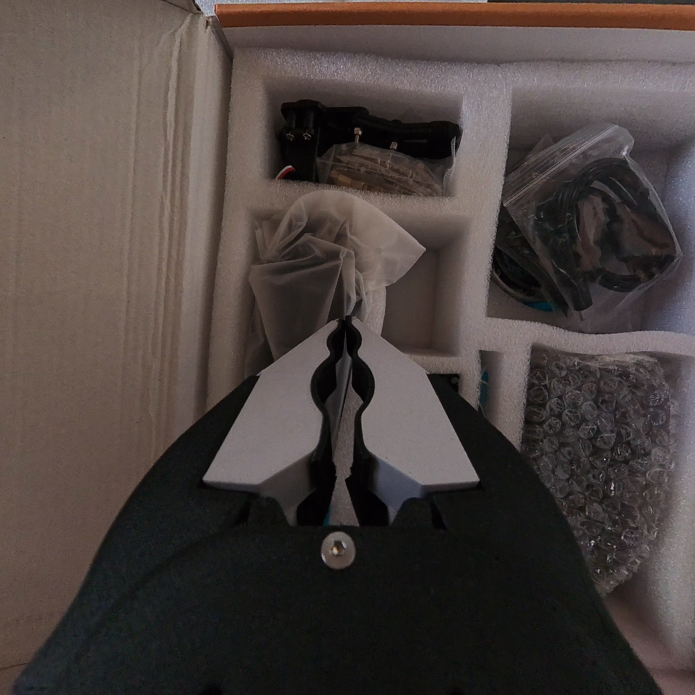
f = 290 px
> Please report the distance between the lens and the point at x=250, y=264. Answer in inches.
Looking through the camera, the point at x=250, y=264 is about 6.5 in away.
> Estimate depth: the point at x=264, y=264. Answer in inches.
In this image, the depth of the point at x=264, y=264 is roughly 6.4 in.
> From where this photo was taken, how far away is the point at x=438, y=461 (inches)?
In this image, the depth of the point at x=438, y=461 is roughly 2.7 in.
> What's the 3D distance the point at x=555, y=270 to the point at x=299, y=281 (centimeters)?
The straight-line distance between the point at x=555, y=270 and the point at x=299, y=281 is 15.0 cm.
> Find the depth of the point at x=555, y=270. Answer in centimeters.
The estimated depth of the point at x=555, y=270 from the camera is 17.3 cm.
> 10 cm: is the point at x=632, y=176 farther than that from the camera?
Yes
